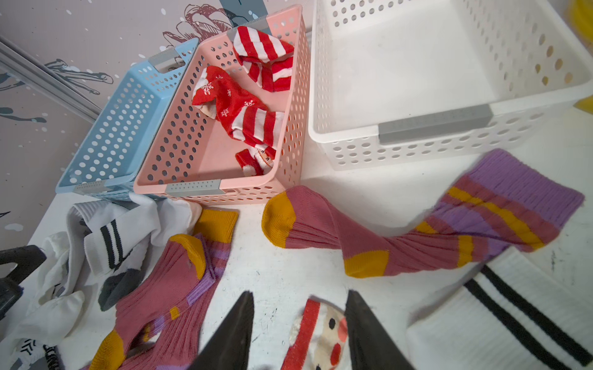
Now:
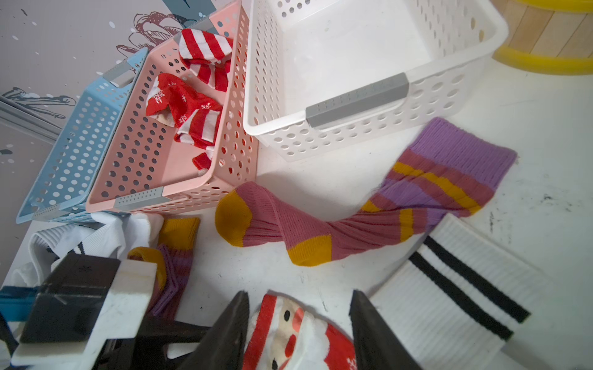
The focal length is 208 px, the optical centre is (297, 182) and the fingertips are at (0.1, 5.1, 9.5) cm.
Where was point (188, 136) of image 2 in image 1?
[240, 132]
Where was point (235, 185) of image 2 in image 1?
[286, 187]
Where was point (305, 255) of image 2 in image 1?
[359, 267]
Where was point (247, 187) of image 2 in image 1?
[298, 191]
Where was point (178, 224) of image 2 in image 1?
[216, 216]
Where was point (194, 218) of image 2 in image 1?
[233, 212]
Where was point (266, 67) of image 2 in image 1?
[322, 75]
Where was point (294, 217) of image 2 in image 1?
[352, 228]
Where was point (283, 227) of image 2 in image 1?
[341, 236]
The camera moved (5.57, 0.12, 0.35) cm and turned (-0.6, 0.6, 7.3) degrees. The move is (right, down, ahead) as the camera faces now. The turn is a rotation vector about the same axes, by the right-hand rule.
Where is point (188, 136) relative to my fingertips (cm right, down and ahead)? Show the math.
Same point in image 1: (240, 132)
Lens distortion: small
With the camera's turn undone = (240, 132) rotated by (0.6, -0.6, -7.3) degrees = (231, 137)
Disparity in x = 231 − 188 = 43 px
Pixels from centre = 231 − 297 = -66 px
Depth = (focal length × move right − pixels from centre × move ahead) ÷ disparity = (208 × 5.57 − (-66) × 0.35) ÷ 43 = (1158.56 − (-23.1)) ÷ 43 = 1181.66 ÷ 43 = 27.5 cm
Right of the camera ≈ -14.4 cm
Down from the camera ≈ -5.8 cm
Offset = (right, down, depth) − fingertips = (-14.4, -5.8, 27.5) − (0.1, 5.1, 9.5) = (-14.5, -10.9, 18.0) cm
Is that point where the fingertips would close? no
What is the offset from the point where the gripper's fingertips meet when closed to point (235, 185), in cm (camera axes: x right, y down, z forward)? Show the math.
Same point in image 1: (286, 187)
Lens distortion: small
With the camera's turn undone = (286, 187) rotated by (0.6, -0.6, -7.3) degrees = (284, 186)
Disparity in x = 284 − 235 = 49 px
Pixels from centre = 284 − 297 = -13 px
Depth = (focal length × move right − pixels from centre × move ahead) ÷ disparity = (208 × 5.57 − (-13) × 0.35) ÷ 49 = (1158.56 − (-4.55)) ÷ 49 = 1163.11 ÷ 49 = 23.7 cm
Right of the camera = (x − centre x) × depth ÷ focal length = (235 − 297) × 23.7 ÷ 208 = -7.1 cm
Down from the camera = (y − centre y) × depth ÷ focal length = (185 − 182) × 23.7 ÷ 208 = 0.3 cm
Offset = (right, down, depth) − fingertips = (-7.1, 0.3, 23.7) − (0.1, 5.1, 9.5) = (-7.2, -4.8, 14.2) cm
Is that point where the fingertips would close? no
